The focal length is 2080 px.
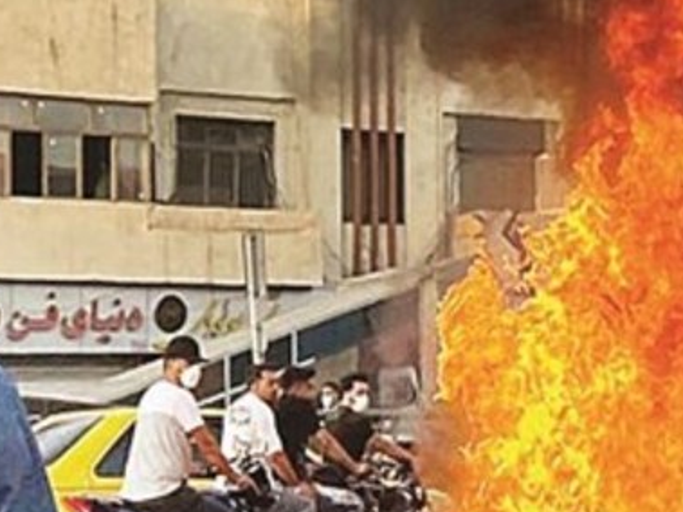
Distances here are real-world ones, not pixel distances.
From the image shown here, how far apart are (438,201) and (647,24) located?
21654mm

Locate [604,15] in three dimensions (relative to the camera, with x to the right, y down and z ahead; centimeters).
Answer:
(120, -110, 943)

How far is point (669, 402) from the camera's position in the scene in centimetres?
895

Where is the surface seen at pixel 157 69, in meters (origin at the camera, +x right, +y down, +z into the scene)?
(-2.63, -2.70, 30.68)

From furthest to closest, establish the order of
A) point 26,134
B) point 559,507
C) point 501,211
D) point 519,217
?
1. point 26,134
2. point 501,211
3. point 519,217
4. point 559,507

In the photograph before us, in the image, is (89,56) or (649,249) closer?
(649,249)

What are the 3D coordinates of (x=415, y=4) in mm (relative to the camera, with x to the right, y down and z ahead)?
(372, -1272, 10553)

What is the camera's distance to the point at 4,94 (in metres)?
29.6

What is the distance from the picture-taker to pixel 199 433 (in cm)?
1196

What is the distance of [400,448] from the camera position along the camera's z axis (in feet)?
51.4

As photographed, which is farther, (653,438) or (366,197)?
(366,197)

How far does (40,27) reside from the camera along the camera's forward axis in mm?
29697

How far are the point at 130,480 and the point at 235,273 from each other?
61.3 feet

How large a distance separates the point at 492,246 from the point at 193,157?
21465 mm

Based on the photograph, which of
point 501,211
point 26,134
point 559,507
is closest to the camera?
point 559,507

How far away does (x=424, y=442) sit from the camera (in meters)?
12.7

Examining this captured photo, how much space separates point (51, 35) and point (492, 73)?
66.4 feet

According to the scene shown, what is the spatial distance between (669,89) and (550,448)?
176 centimetres

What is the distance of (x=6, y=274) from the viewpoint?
29350 mm

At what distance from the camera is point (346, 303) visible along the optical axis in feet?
92.7

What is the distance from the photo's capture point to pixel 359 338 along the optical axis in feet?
92.4

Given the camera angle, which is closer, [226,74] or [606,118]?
[606,118]

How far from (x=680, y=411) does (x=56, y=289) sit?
21.5 meters
